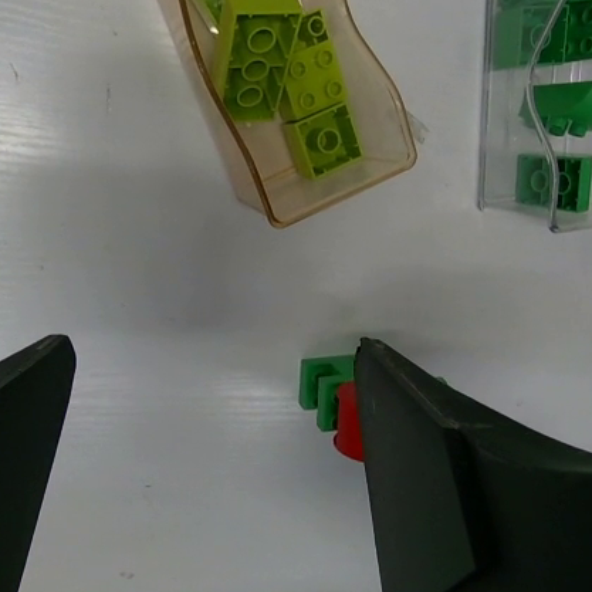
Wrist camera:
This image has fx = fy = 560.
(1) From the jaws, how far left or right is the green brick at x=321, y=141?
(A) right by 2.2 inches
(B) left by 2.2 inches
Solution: A
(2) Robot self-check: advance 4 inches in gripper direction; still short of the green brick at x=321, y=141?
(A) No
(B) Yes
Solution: B
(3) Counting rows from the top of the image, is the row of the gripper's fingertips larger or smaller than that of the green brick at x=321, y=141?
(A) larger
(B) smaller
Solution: A
